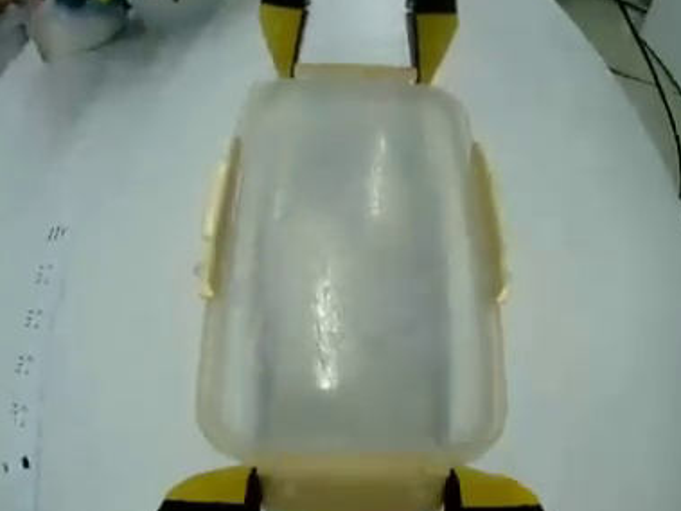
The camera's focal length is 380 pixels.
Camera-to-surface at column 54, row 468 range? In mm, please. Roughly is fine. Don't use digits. one hundred ninety-seven millimetres
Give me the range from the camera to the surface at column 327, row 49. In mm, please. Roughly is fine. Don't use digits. three hundred sixty-eight millimetres
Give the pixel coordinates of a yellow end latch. column 351, row 490
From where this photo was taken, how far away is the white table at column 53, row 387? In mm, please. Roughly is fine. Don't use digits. two hundred twenty-seven millimetres
